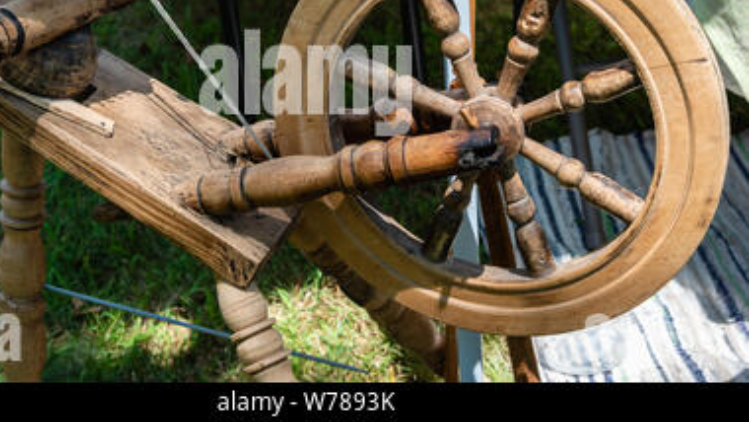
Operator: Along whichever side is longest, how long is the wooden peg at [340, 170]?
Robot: I'd put the wooden peg at [340, 170] at 1.1 ft.
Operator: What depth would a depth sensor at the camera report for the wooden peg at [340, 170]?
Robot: Its depth is about 5.3 ft.
